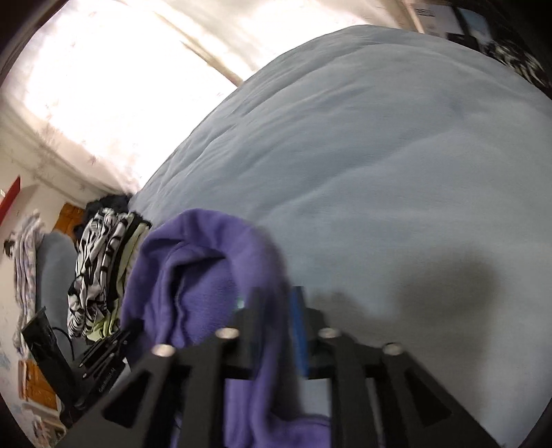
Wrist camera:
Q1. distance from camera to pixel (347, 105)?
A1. Around 23.9 cm

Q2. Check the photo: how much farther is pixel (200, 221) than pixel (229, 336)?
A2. Around 12.4 cm

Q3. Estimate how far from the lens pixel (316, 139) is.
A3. Around 24.8 cm

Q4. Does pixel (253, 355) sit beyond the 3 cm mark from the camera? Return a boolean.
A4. True

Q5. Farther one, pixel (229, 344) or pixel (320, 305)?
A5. Pixel (320, 305)

